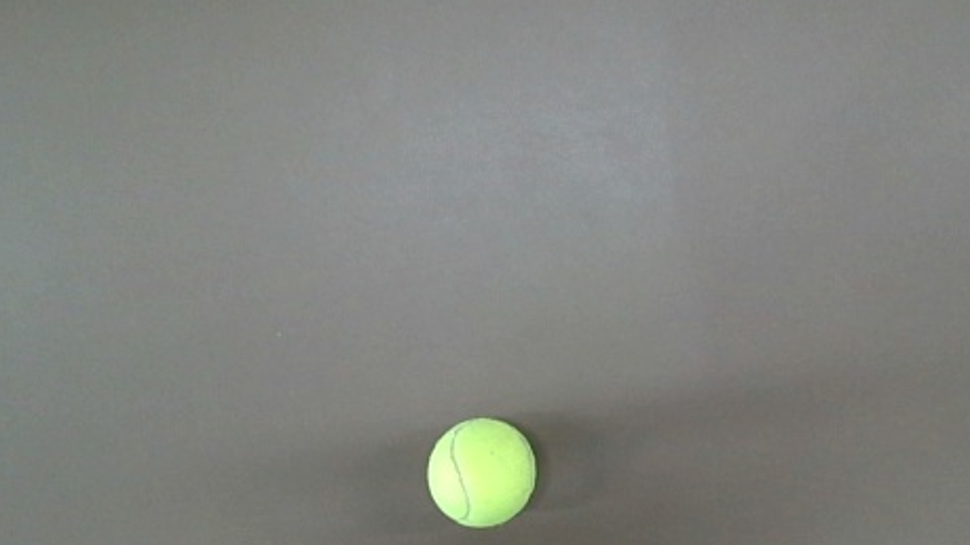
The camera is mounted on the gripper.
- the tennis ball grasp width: 6.8 cm.
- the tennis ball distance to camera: 48.4 cm.
